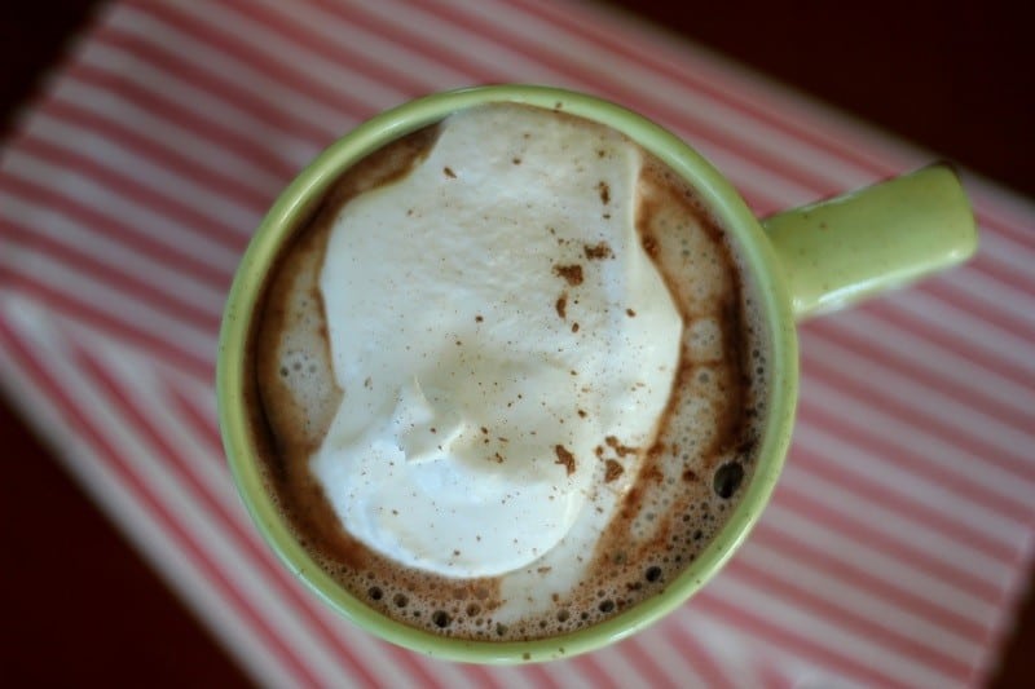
Query: how far the hot chocolate seen at (506, 376) from the green mug seen at (770, 251)
Measure in mm. Roughly is fine.
Result: 46mm
Query: What is the true 3D distance from point (910, 512) to the mug handle seen at (873, 238)? Measure in mm. Roughly is fine.
Result: 92mm
Query: Give me the range from the camera to the hot chocolate. Measure in mm. Roughly is fine.
Result: 242mm
